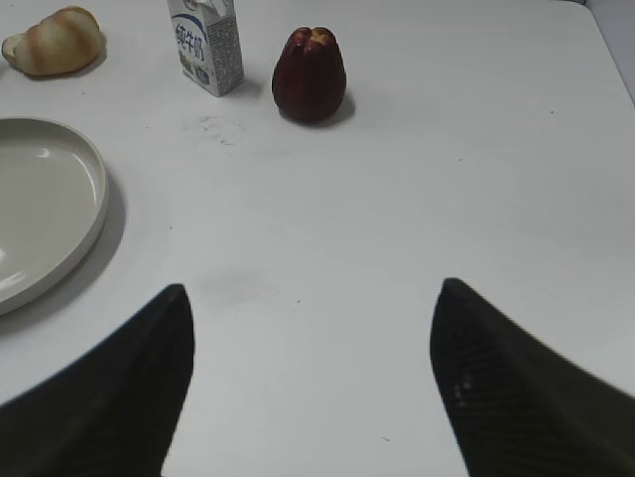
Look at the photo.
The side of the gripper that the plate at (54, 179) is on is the left.
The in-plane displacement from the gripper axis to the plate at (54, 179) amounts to 23 centimetres to the left and 8 centimetres down.
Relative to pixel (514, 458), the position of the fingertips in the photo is higher.
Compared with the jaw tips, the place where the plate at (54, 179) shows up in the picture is higher.
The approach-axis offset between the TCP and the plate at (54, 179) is 32 centimetres.
